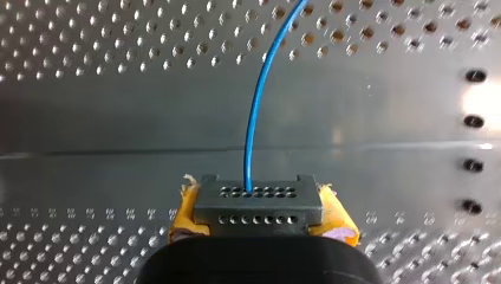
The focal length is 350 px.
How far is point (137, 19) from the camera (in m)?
0.279
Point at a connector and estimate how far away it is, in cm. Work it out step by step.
Pixel: (260, 198)
Edge pixels: (195, 204), (320, 204)
Span in pixels = 320 - 195 = 125 px
True span: about 4.2 cm
Depth = focal length * true span / span in pixels = 350 * 4.2 / 125 = 11.8 cm
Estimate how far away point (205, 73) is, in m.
0.274
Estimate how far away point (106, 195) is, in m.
0.311
